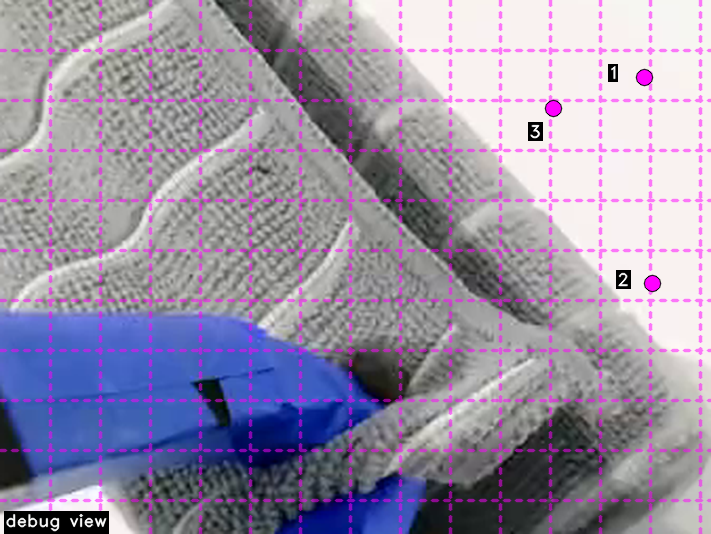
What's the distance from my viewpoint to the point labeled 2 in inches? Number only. 6.8
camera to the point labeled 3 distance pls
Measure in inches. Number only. 6.9
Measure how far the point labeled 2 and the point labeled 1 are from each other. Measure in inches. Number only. 1.5
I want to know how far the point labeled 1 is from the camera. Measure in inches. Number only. 6.5
